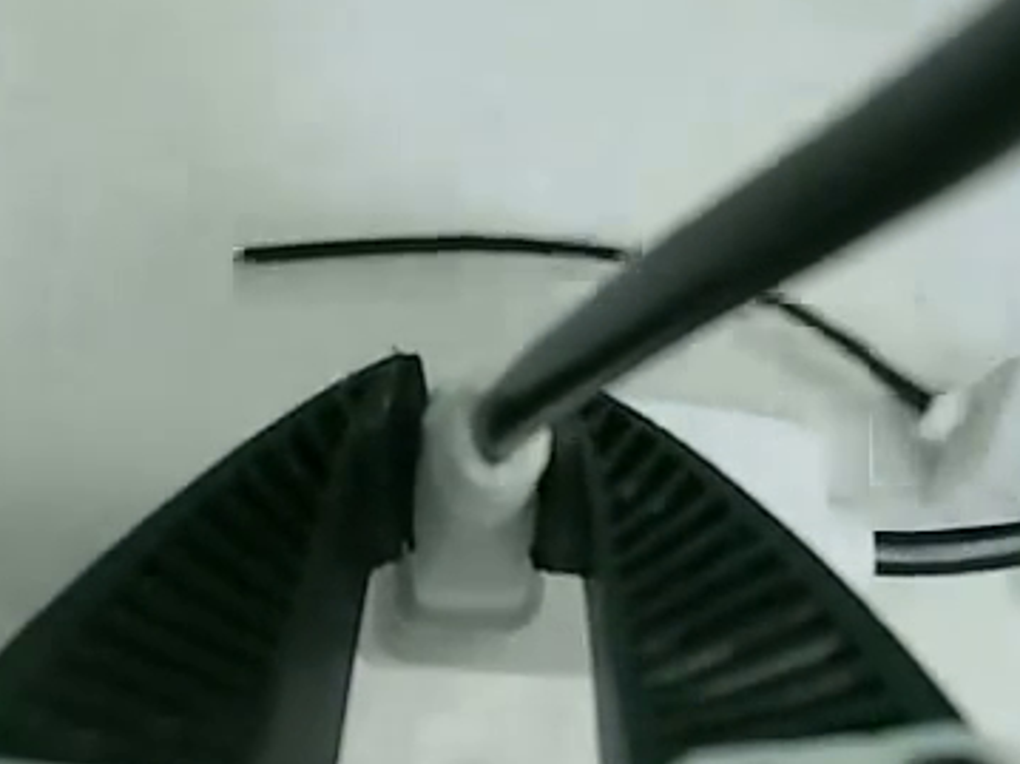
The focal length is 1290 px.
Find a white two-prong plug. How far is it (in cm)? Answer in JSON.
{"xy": [464, 526], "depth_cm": 12.5}
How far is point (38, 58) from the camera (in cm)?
24.4
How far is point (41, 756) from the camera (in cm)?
8.1
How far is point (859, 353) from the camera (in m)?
0.244
